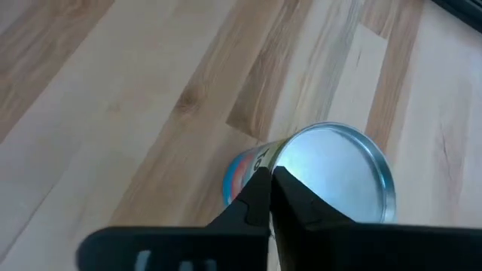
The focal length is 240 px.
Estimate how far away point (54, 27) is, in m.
0.189
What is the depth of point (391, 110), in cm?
26.1
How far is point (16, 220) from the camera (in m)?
0.158
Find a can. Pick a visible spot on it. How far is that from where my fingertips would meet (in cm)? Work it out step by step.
Where the fingertips would meet: pixel (269, 179), depth ≈ 10.9 cm
Can: pixel (330, 156), depth ≈ 13.2 cm
Ahead = object depth − fingertip depth = 13.2 − 10.9 = 2.3 cm
Right of the fingertips ≈ 3.5 cm
Down from the fingertips ≈ -0.8 cm
Straight-line distance = √(ahead² + right² + down²) = √(2.3² + 3.5² + (-0.8)²) = 4.3 cm
